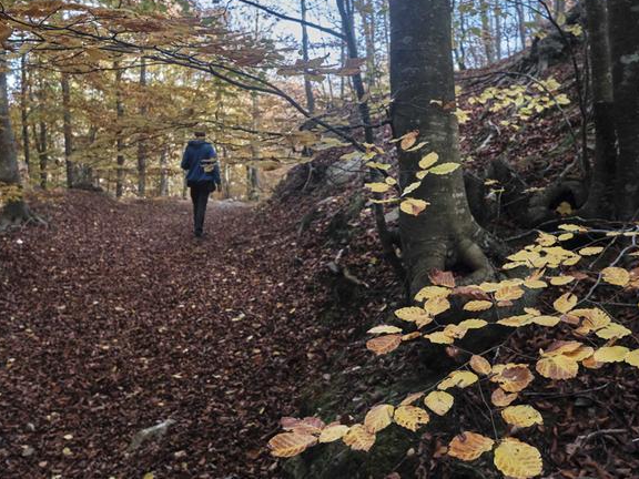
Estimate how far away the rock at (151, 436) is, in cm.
369.3
